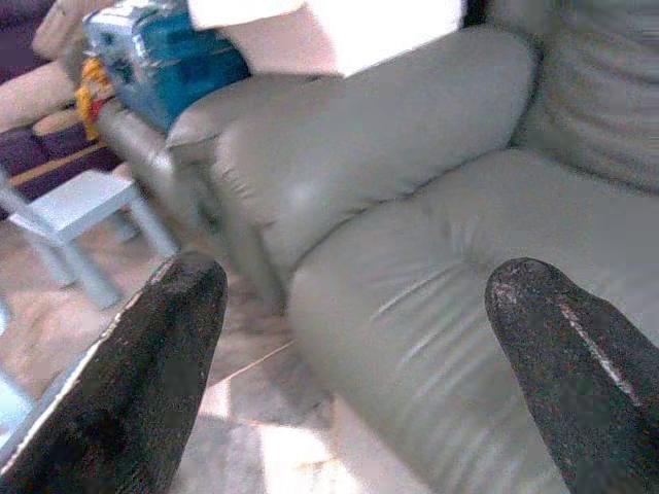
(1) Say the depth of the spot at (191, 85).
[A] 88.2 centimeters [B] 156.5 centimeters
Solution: A
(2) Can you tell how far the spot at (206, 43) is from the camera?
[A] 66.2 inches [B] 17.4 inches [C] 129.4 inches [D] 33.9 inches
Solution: D
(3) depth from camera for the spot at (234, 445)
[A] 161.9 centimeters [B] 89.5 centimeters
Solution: B
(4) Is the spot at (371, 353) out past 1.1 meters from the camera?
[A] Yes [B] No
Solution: B
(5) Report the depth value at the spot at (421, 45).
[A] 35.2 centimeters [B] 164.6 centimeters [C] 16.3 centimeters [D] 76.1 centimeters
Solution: D
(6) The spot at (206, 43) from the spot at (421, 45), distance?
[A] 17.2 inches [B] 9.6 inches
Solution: A
